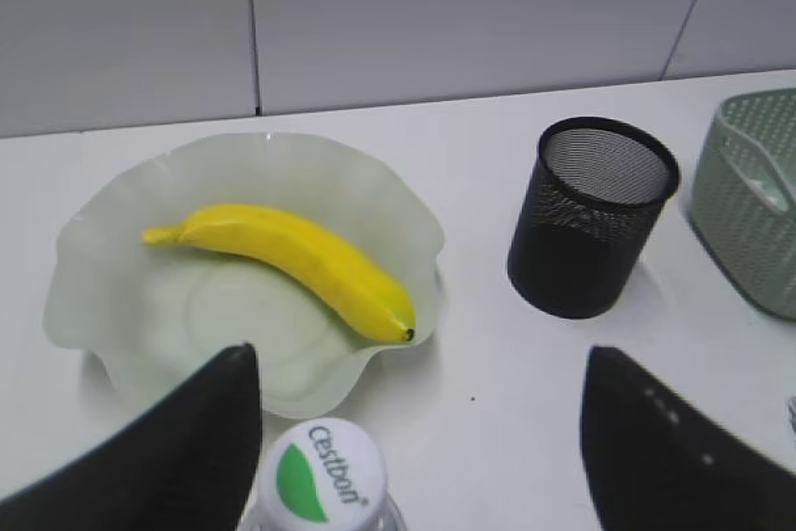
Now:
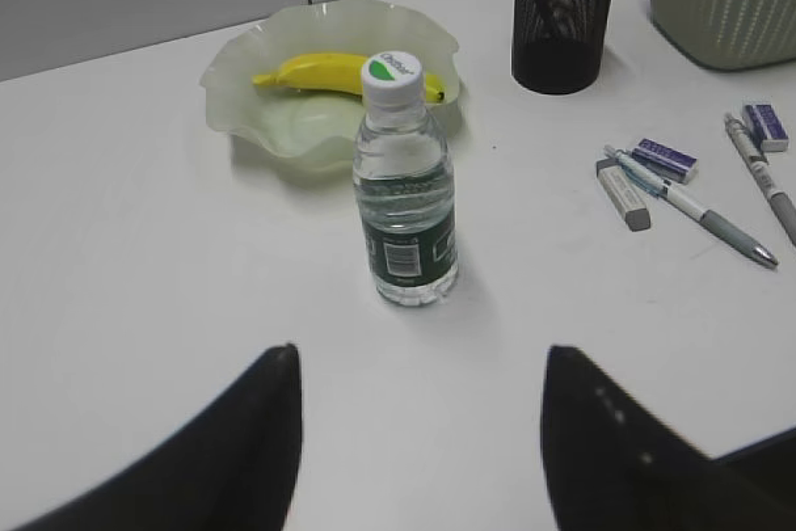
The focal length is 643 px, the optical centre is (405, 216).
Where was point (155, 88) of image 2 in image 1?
[12, 207]
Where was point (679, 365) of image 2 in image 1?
out of view
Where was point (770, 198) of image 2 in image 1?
out of view
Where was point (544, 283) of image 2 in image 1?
out of view
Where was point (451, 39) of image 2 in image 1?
[436, 228]
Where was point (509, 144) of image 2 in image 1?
[494, 396]
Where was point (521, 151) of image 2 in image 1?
[510, 411]
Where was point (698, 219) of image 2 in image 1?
out of view
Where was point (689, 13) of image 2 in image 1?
[752, 240]
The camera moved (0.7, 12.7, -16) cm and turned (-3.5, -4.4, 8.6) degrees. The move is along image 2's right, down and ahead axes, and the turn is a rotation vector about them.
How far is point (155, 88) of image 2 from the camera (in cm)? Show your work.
Match in image 1: (12, 207)
Lens distortion: small
Without the rotation = (12, 207) rotated by (3.5, 4.4, -8.6) degrees = (77, 222)
Shift in y = 222 - 88 = 134 px
Pixels from centre = 222 - 216 = 6 px
Depth = (focal length * move down - pixels from centre * move ahead) / shift = (643 * 12.7 - 6 * (-16)) / 134 = (8166.1 - (-96)) / 134 = 8262.1 / 134 = 61.7 cm
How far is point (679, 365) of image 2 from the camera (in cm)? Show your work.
Match in image 1: out of view, so can't triangulate
Depth: about 38.2 cm
